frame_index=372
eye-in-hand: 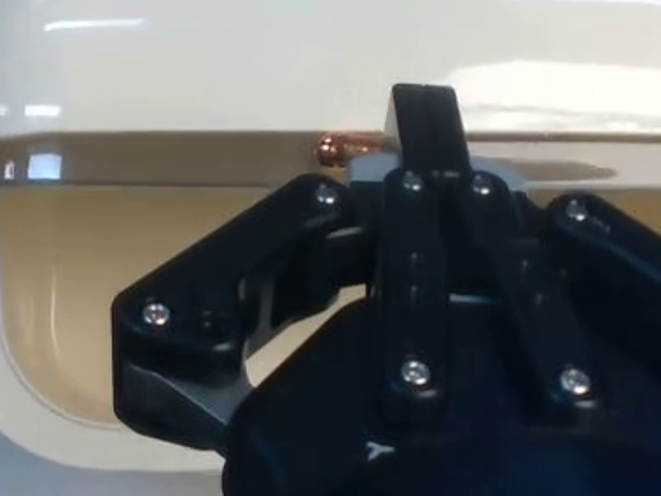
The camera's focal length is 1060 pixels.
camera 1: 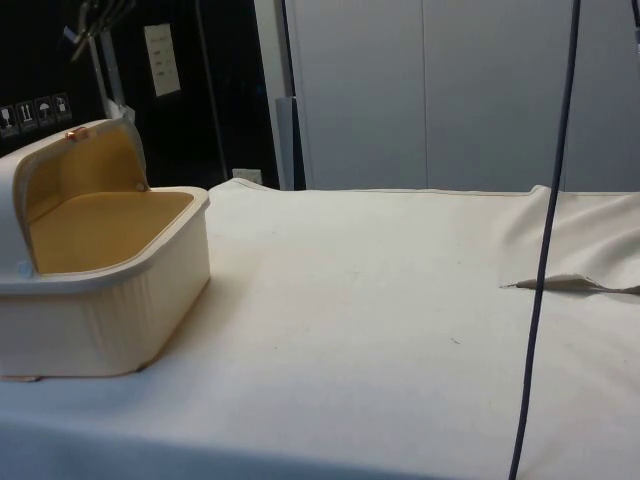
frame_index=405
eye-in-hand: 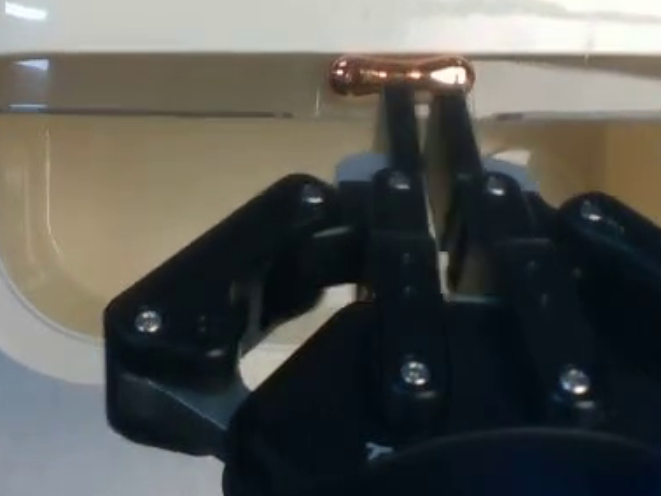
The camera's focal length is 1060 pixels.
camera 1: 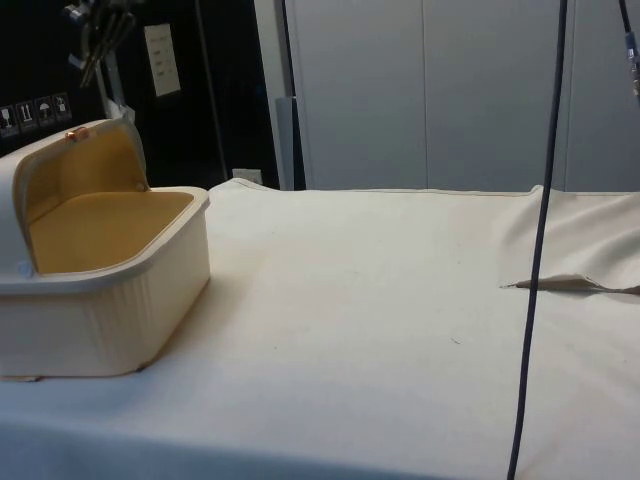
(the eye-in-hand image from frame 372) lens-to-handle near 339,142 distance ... 35.6 cm
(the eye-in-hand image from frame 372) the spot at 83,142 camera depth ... 35.3 cm
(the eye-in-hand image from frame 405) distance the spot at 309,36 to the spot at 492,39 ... 5.5 cm
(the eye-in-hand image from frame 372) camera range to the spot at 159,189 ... 36.0 cm
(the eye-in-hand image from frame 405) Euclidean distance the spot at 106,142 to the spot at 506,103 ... 30.1 cm
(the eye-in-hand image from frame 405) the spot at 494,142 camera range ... 59.0 cm
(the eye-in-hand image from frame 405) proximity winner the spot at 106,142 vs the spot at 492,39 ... the spot at 492,39
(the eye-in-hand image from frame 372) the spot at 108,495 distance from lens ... 59.7 cm
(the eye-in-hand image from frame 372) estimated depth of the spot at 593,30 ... 38.4 cm
